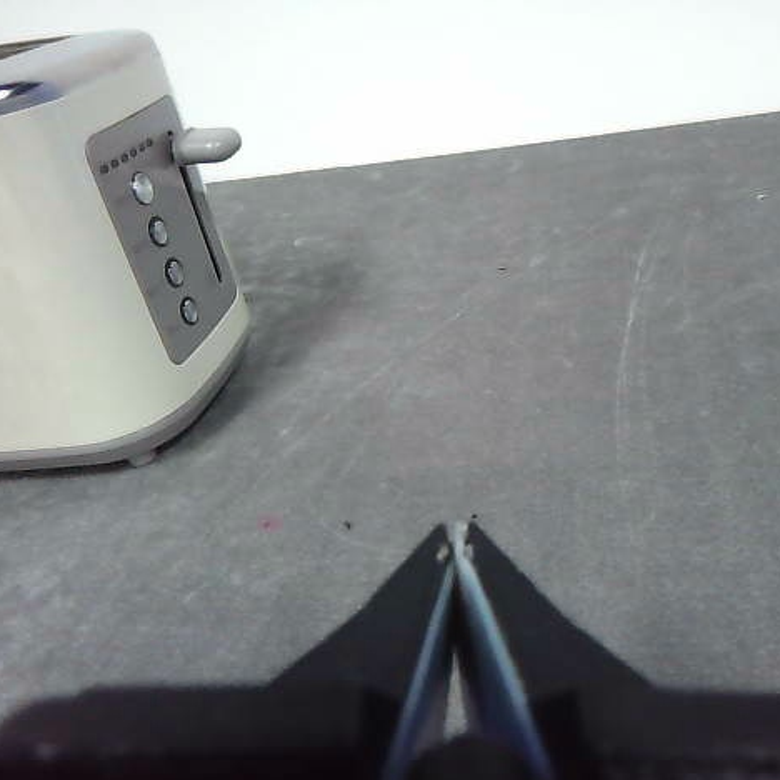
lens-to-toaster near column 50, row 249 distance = 12.2 inches
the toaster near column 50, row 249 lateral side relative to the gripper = Left
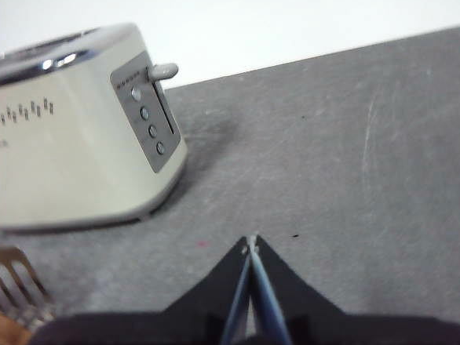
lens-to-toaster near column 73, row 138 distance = 12.9 inches
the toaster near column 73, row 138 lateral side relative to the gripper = Left
